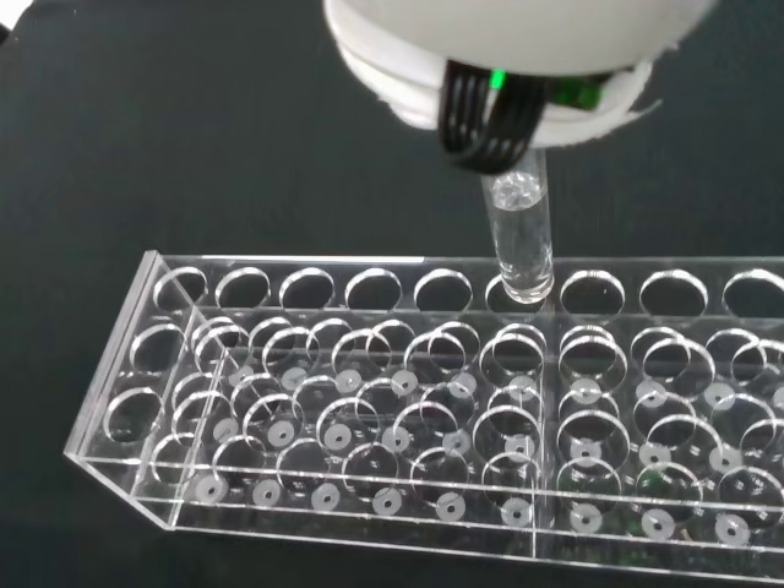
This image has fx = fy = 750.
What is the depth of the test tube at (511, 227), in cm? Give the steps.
Actual span ≈ 1.6 cm
Edge pixels: (491, 229), (548, 225)
Span in pixels = sqrt((548 - 491)^2 + (229 - 225)^2) = 57 px
Depth = focal length * actual span / span in pixels = 750 * 1.6 / 57 = 21.1 cm
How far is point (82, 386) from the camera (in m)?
0.339
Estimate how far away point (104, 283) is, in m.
0.371
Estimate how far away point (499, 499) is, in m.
0.278
